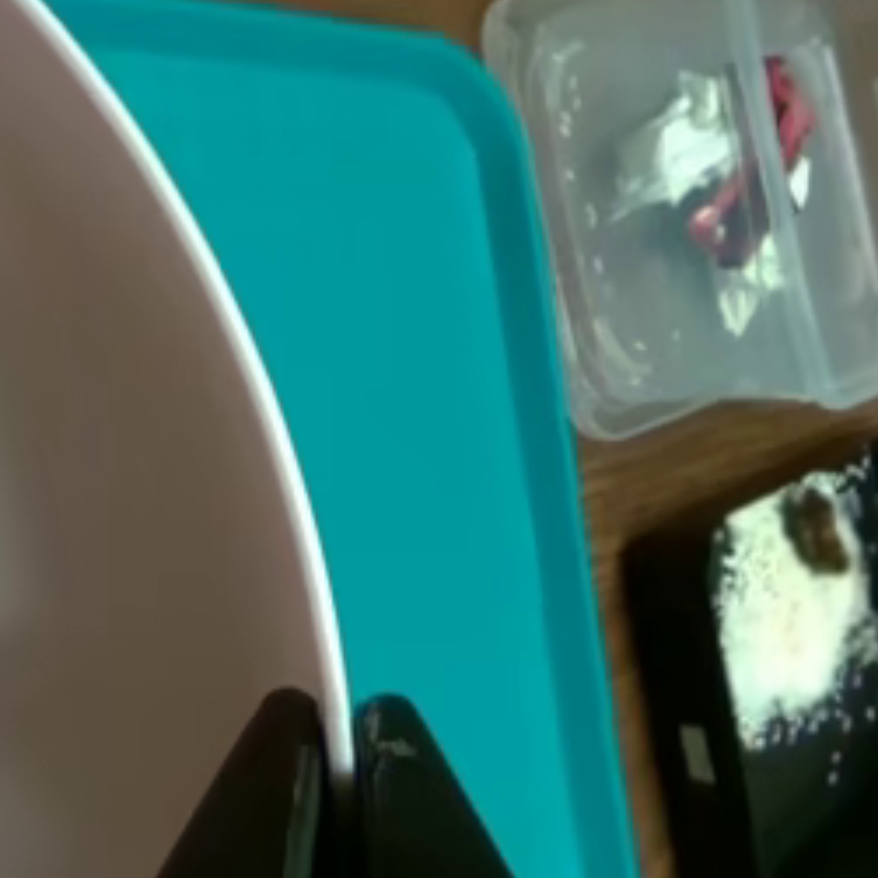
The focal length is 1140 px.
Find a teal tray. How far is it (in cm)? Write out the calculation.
Location: (327, 127)
Edge pixels: (256, 8), (636, 858)
Apparent size = √((636 − 256)² + (858 − 8)²) = 931 px
Actual size ≈ 33.8 cm
Distance from the camera = focal length × actual size ÷ apparent size = 1140 × 33.8 ÷ 931 = 41.4 cm
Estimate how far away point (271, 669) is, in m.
0.107
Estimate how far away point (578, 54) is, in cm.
46.3
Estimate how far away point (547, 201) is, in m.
0.463
